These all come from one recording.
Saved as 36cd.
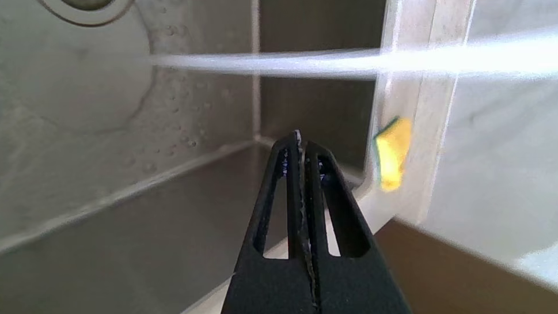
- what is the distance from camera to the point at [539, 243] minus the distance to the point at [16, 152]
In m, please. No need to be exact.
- 0.19m.
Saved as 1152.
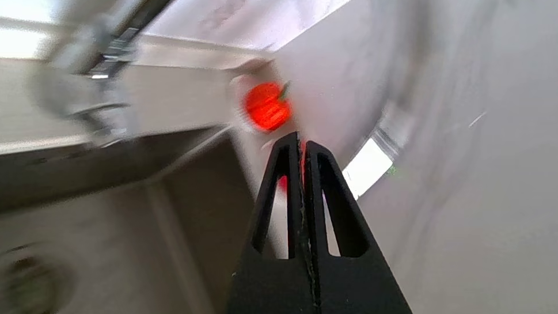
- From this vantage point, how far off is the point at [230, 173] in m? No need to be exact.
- 0.61m.
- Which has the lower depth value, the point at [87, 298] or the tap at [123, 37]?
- The tap at [123, 37].
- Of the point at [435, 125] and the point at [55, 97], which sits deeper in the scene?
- The point at [435, 125].
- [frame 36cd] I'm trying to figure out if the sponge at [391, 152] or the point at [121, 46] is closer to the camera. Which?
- The point at [121, 46].
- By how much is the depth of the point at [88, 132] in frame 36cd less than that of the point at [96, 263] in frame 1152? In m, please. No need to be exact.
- 0.13m.
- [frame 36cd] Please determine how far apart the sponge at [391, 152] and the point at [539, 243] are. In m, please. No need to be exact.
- 0.26m.
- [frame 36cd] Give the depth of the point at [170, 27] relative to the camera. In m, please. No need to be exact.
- 0.45m.
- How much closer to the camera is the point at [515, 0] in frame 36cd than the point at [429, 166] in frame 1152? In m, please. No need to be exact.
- 0.10m.
